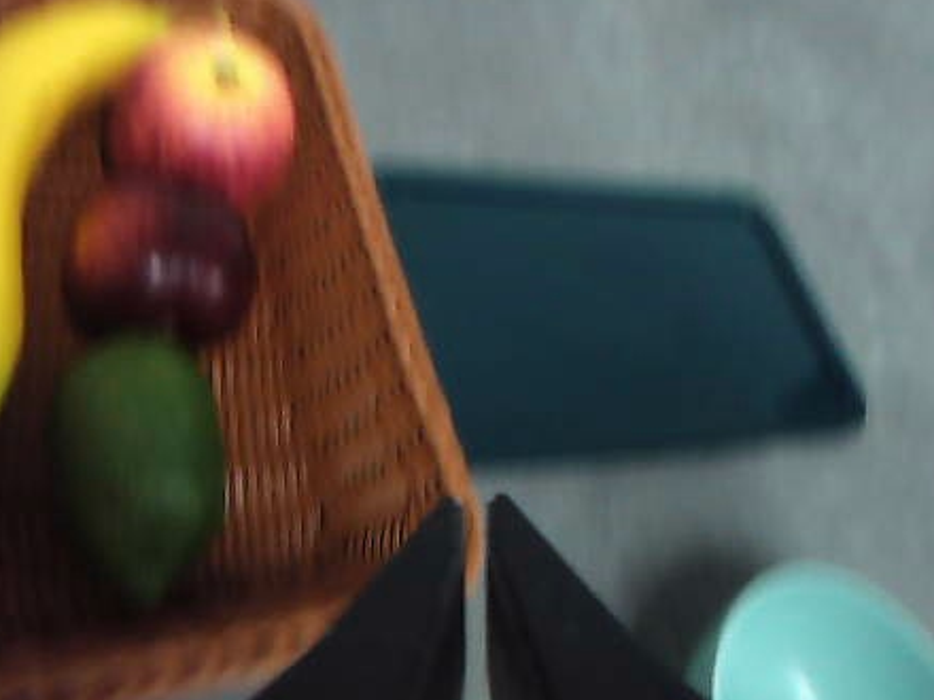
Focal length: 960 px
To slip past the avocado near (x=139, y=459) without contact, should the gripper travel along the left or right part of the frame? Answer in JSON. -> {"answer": "right"}
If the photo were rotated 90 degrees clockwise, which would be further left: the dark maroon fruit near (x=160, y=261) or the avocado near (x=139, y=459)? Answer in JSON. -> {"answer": "the avocado"}
